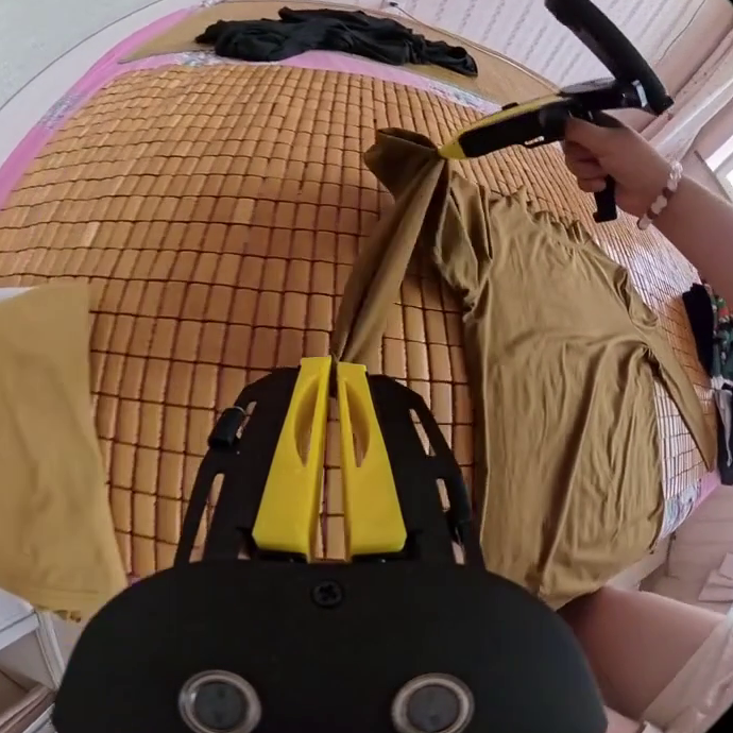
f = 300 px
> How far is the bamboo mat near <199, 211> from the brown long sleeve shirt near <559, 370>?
582 mm
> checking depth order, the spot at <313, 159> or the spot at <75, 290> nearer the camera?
the spot at <75, 290>
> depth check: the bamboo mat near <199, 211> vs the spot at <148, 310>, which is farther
the bamboo mat near <199, 211>
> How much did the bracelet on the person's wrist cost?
Can't tell from the photo.
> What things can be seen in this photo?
A brown long-sleeved garment, a tiled mat on a bed, a yellowish cloth, a heap of black clothing, two grippers with yellow jaws, and a person's hand wearing a bracelet.
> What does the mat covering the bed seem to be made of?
It seems to be made of small bamboo or wooden tiles joined together.
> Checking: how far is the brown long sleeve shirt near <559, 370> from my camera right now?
420 mm
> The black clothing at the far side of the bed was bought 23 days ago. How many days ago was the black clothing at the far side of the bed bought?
It was bought 23 days ago.
